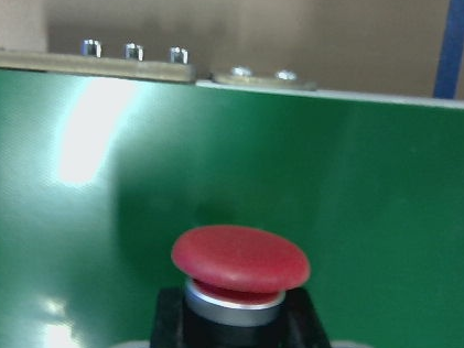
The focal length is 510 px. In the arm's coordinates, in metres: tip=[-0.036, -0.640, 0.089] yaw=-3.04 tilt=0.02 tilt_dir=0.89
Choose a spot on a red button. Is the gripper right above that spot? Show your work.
Red button: pixel (239, 261)
Where the gripper would land: (239, 317)
Error right in the picture ≈ -0.001 m
Error up in the picture ≈ 0.022 m
Picture right, in the arm's axes = (cos(yaw), sin(yaw)) = (cos(-3.04), sin(-3.04)) = (-0.995, -0.101)
Picture up, in the arm's axes = (-sin(yaw), cos(yaw)) = (0.101, -0.995)
Move = error right × picture right + error up × picture up = -0.001 × (-0.995, -0.101) + 0.022 × (0.101, -0.995) = (0.003, -0.022) m
Goal = tip + move = (-0.036, -0.640) + (0.003, -0.022) = (-0.033, -0.662) m
Distance to move = √(0.003² + (-0.022)²) = 0.022 m
Lined up (within 0.02 m)? 0.022 ≥ 0.02, so no
